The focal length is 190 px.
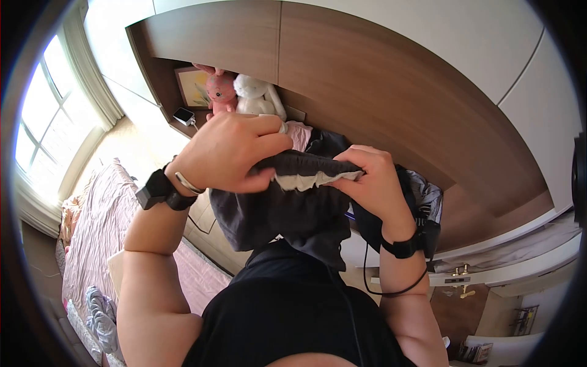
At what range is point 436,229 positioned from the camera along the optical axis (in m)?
0.246

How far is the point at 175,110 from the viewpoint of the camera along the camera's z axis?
0.871m

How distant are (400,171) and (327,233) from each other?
0.511 meters

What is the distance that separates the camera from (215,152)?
0.667 feet

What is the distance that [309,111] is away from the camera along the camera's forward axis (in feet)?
2.708

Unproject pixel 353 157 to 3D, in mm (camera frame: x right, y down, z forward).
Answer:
(74, -32, 260)

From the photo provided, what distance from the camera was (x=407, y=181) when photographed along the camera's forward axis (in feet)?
2.380

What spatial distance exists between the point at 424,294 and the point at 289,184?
349mm

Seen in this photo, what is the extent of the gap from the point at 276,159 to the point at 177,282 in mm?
294

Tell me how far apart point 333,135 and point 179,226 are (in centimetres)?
72.6

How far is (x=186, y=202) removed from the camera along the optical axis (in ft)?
0.744

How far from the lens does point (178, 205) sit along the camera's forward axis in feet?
0.717

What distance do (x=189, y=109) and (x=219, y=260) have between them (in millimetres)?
1221

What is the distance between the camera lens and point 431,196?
72.6 cm

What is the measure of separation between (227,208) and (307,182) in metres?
0.191

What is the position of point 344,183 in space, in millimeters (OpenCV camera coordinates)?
(65, 5, 279)

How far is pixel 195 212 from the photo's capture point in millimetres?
1415

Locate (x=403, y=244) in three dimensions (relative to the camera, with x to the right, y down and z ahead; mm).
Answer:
(173, 110, 273)
